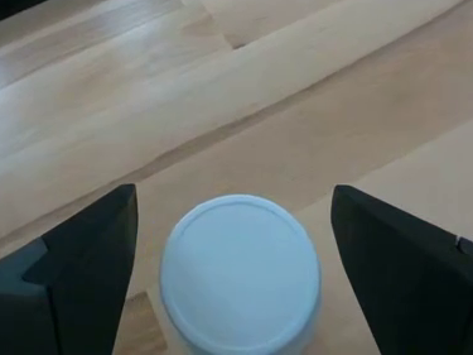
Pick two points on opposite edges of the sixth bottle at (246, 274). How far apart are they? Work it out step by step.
Actual span ~ 3.5 cm
Edge pixels: (160, 274), (319, 274)
Span in the image = 319 - 160 = 159 px
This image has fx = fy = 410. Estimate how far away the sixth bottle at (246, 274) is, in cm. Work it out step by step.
Depth = focal length * actual span / span in the image = 410 * 3.5 / 159 = 9.0 cm
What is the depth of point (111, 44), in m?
0.23
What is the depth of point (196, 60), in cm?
22.2
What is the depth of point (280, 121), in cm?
19.8
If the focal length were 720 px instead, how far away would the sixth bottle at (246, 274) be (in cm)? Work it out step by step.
Depth = focal length * actual span / span in the image = 720 * 3.5 / 159 = 15.8 cm
